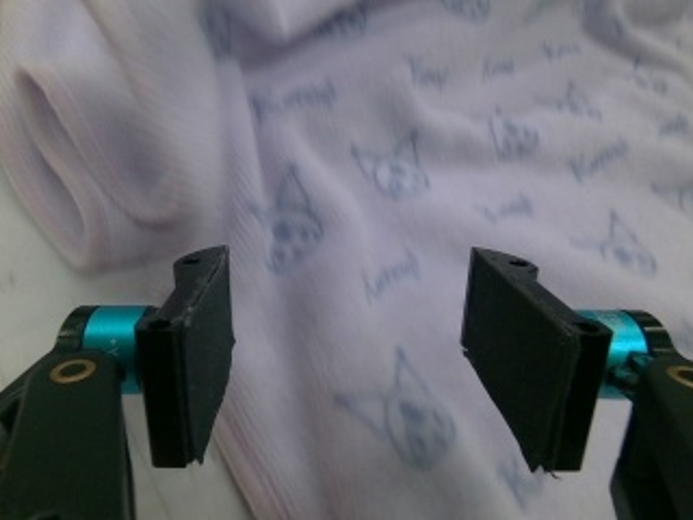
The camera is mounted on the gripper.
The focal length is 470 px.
How far is the cloth at x=494, y=163 located from pixel x=570, y=157?
[A] 9.4 centimeters
[B] 5.8 centimeters
[C] 3.6 centimeters
[D] 2.2 centimeters
C

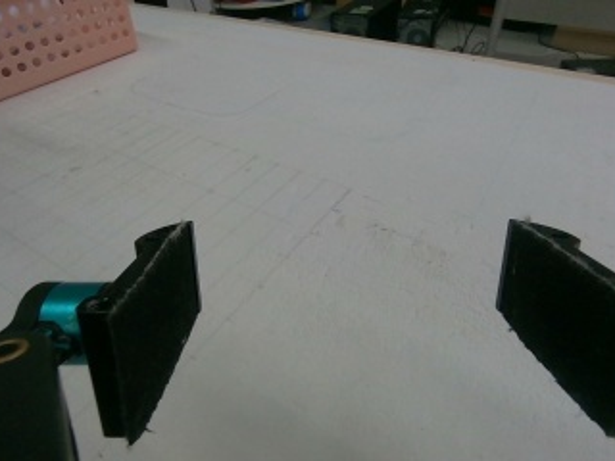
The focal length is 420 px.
How far is the basket at x=2, y=48 located from pixel x=450, y=294?
[A] 44.5 centimeters
[B] 198.0 centimeters
[C] 93.8 centimeters
A

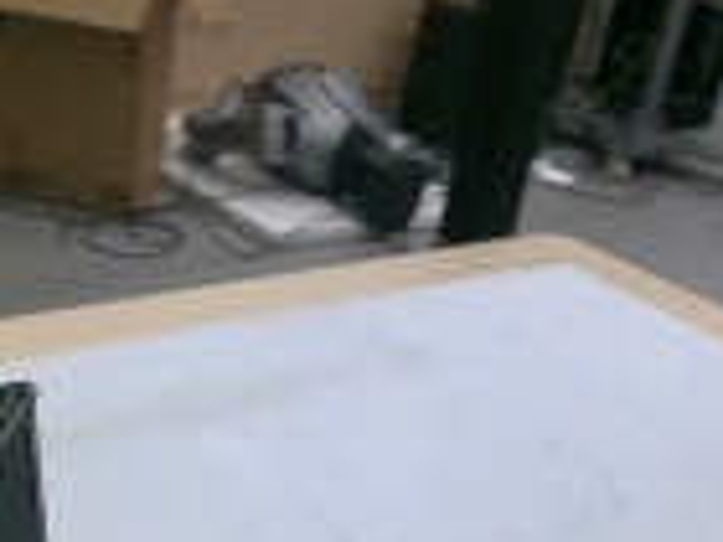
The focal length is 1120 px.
How far is pixel x=296, y=59 located from pixel x=405, y=389?
[A] 657.2 centimeters
[B] 427.3 centimeters
[C] 277.8 centimeters
[D] 1010.9 centimeters
C

